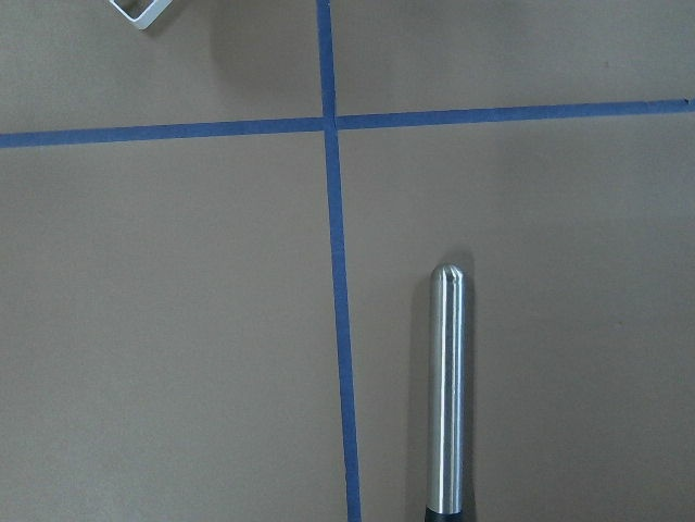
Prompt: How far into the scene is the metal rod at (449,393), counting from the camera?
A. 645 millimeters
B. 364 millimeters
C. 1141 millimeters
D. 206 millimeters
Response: B

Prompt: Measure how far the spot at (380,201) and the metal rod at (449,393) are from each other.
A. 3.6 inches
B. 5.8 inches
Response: B

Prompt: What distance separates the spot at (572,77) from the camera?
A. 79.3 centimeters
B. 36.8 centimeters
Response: B

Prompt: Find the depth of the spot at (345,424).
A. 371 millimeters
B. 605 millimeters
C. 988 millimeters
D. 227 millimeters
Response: A

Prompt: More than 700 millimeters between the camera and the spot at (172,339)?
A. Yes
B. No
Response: B

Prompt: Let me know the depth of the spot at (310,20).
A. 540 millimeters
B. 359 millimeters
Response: B

